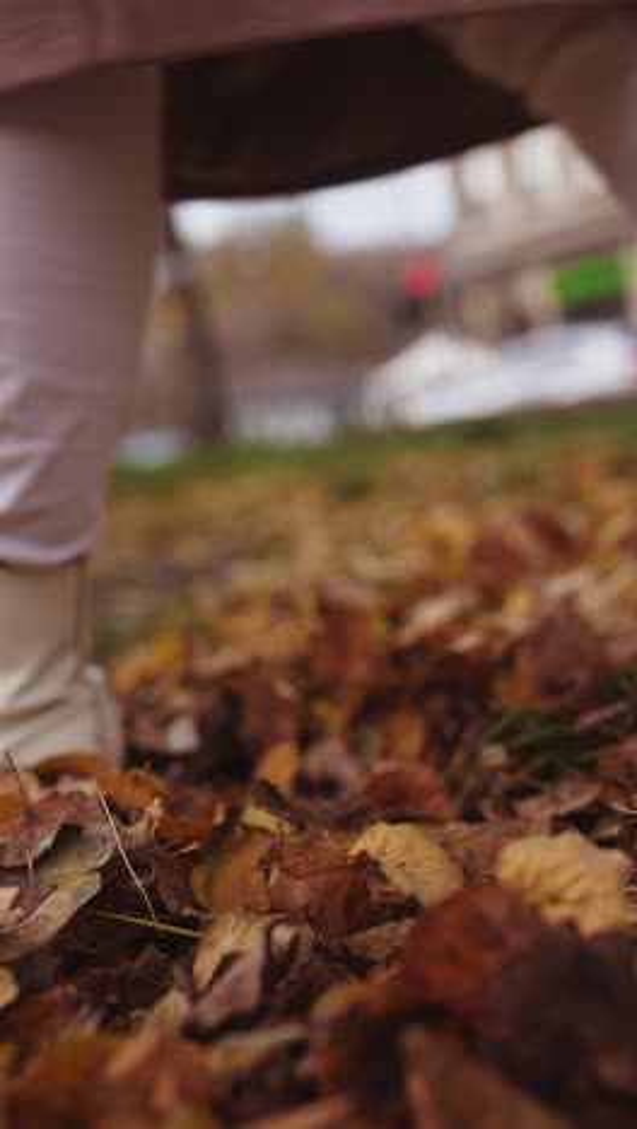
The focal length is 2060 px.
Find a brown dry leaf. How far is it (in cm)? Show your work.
Pixel: (568, 881)
Edges: (503, 852), (628, 905)
Size in the image = sqrt((628 - 503)^2 + (905 - 852)^2) = 136 px
True size: about 7.0 cm
Depth = focal length * true size / size in the image = 2060 * 7.0 / 136 = 106.0 cm
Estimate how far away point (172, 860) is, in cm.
122.7
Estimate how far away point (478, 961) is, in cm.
96.7
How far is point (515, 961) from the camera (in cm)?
94.2
